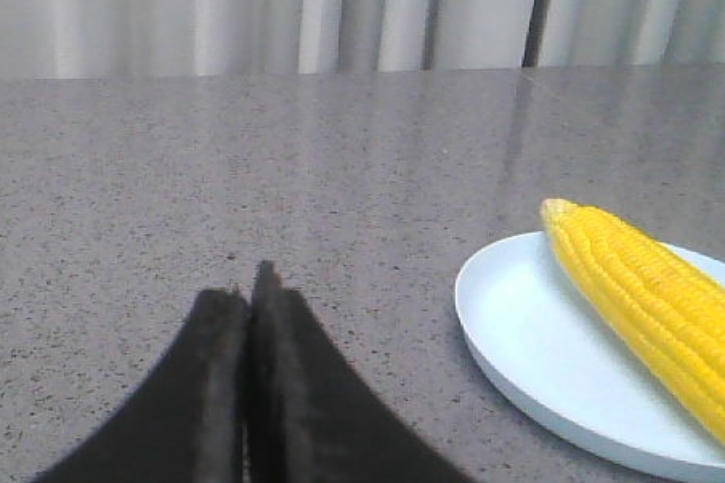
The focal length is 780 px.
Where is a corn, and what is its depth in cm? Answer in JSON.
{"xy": [668, 313], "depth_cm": 35.8}
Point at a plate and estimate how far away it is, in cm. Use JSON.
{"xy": [539, 355], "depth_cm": 38.6}
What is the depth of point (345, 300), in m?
0.430
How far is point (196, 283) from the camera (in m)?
0.440
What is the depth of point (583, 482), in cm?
32.0
